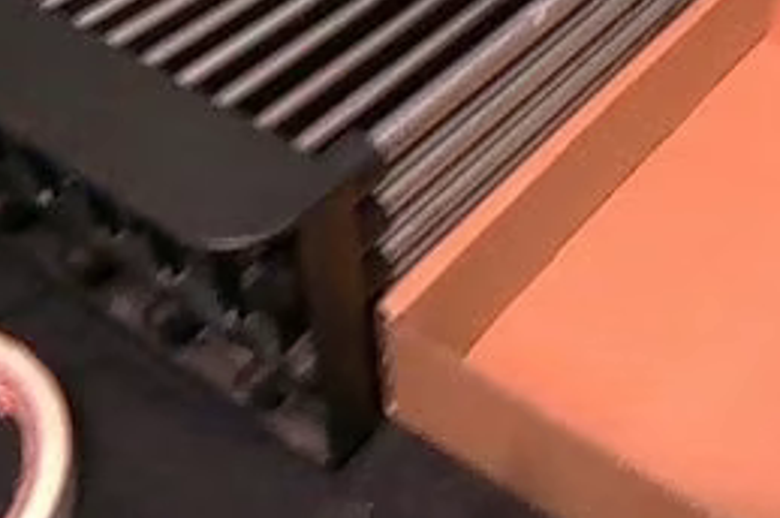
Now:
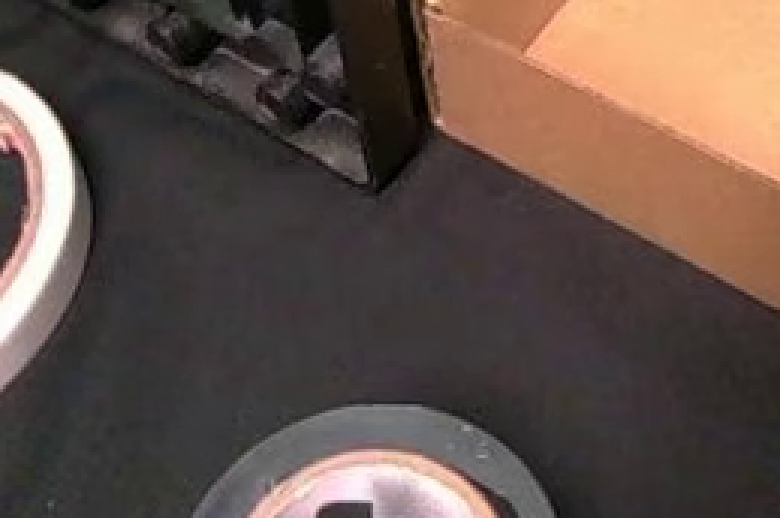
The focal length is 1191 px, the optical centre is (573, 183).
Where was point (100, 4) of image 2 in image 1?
[100, 282]
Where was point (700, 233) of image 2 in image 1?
out of view
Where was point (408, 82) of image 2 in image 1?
[368, 378]
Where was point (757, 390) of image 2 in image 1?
out of view
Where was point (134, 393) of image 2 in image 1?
out of view
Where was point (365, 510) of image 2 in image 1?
out of view
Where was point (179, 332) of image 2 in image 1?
out of view
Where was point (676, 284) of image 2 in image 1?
out of view
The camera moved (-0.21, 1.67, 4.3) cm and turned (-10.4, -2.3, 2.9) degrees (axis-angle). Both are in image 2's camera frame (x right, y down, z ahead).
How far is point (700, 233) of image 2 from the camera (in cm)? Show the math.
Same point in image 1: out of view, so can't triangulate
Depth: about 22.3 cm
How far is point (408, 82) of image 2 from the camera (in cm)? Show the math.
Same point in image 1: (368, 378)
Lens distortion: small
Corrected for the turn = (368, 378) rotated by (10.4, 2.3, -2.9) degrees = (424, 168)
Disparity in y = 168 - 82 = 86 px
Pixels from centre = 168 - 183 = -15 px
Depth = (focal length * move down - pixels from centre * move ahead) / disparity = (1191 * 1.67 - (-15) * 4.3) / 86 = (1988.97 - (-64.5)) / 86 = 2053.47 / 86 = 23.9 cm
